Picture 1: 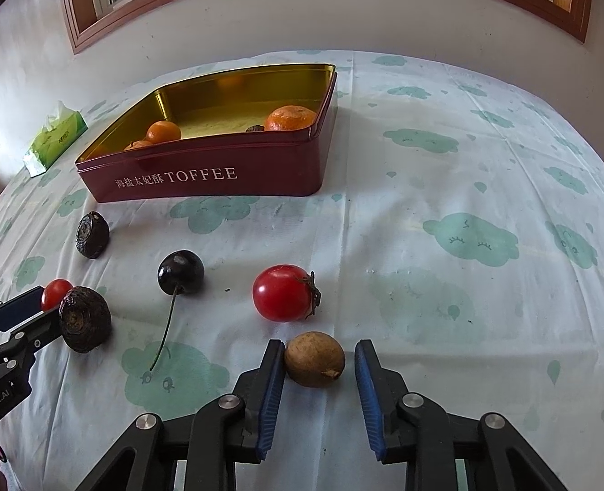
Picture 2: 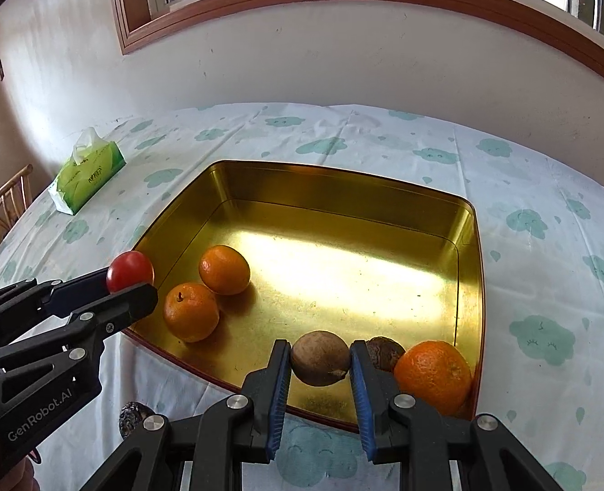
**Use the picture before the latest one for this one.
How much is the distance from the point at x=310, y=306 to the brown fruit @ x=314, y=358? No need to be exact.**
Just about 28 mm.

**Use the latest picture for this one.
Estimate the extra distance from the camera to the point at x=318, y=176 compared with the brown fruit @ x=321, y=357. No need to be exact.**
by 130 mm

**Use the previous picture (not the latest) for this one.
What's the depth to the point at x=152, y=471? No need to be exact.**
I'd say 44 mm.

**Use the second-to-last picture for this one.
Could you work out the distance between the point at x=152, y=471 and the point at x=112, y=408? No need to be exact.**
Best guess: 101 mm.

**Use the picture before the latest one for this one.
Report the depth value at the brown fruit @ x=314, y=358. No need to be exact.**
104 mm, roughly.

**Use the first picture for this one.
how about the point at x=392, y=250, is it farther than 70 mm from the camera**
Yes

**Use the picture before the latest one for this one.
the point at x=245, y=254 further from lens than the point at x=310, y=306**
Yes

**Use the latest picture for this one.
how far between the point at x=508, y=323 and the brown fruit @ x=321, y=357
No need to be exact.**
Somewhere around 162 mm.

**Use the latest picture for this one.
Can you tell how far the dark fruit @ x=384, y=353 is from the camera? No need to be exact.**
Close to 137 mm.

